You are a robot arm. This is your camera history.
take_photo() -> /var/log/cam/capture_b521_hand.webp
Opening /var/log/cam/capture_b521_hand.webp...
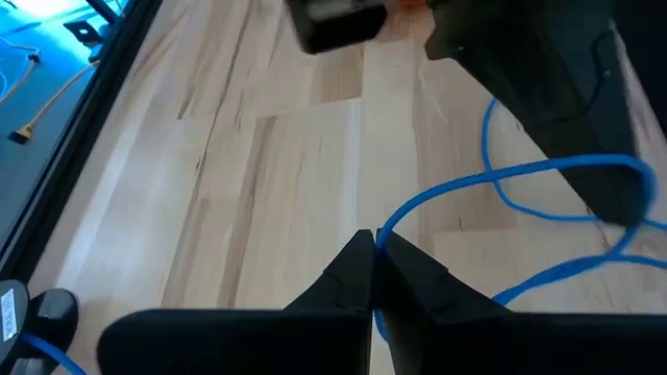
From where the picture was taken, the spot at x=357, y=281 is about 2.7in away.
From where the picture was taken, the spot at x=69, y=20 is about 99.9in away.
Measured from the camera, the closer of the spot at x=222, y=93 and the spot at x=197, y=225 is the spot at x=197, y=225.
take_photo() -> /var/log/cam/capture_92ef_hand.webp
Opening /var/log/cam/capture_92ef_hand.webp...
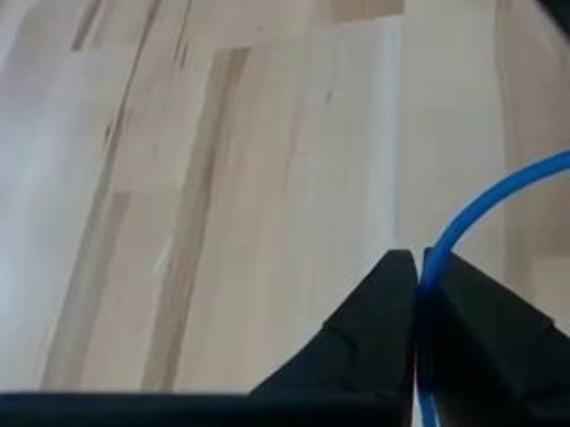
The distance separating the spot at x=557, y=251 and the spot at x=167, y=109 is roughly 6.8in.
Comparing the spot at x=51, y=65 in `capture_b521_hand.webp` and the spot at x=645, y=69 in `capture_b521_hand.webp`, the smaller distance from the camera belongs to the spot at x=645, y=69 in `capture_b521_hand.webp`.
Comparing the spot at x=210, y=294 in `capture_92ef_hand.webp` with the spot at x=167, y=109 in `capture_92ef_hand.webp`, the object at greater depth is the spot at x=167, y=109 in `capture_92ef_hand.webp`.
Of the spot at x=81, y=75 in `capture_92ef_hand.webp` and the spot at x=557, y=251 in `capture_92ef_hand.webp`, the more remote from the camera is the spot at x=81, y=75 in `capture_92ef_hand.webp`.
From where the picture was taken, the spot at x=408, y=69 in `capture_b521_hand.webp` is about 9.8in away.
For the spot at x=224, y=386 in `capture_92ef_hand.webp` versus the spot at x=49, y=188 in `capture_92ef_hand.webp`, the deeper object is the spot at x=49, y=188 in `capture_92ef_hand.webp`.
